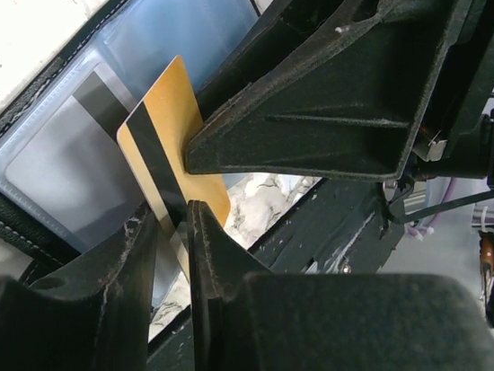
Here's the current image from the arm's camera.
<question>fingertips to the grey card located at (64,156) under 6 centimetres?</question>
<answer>yes</answer>
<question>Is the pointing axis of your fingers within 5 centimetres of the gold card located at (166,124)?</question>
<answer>yes</answer>
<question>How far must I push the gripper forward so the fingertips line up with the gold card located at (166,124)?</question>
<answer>~1.9 centimetres</answer>
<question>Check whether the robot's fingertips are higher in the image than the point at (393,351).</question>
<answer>yes</answer>
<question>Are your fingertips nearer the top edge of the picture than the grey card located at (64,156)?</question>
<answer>no</answer>
